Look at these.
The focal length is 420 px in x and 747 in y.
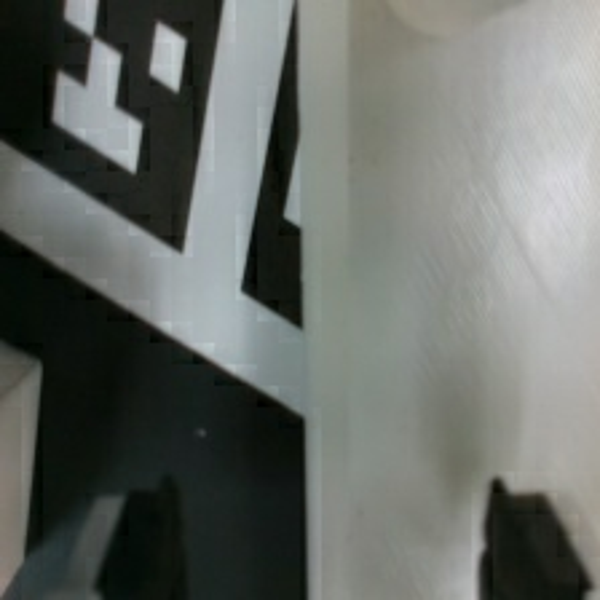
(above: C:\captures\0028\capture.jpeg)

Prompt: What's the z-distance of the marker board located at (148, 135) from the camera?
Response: Approx. 0.089 m.

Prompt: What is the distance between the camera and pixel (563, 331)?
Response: Approx. 0.091 m.

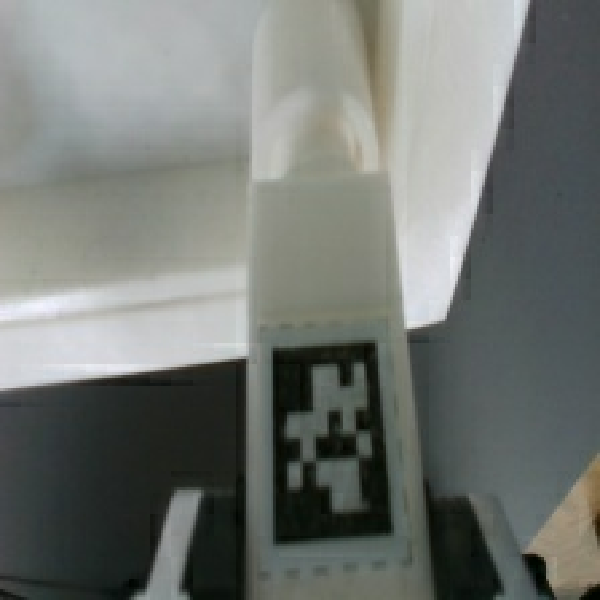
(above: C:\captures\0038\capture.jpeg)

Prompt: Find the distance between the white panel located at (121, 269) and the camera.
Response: Approx. 0.133 m.

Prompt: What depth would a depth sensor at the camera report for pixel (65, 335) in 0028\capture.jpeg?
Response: Approx. 0.095 m.

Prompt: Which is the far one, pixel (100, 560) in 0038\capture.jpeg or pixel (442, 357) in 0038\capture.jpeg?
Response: Pixel (100, 560) in 0038\capture.jpeg.

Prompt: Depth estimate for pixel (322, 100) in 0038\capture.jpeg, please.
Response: Approx. 0.091 m.

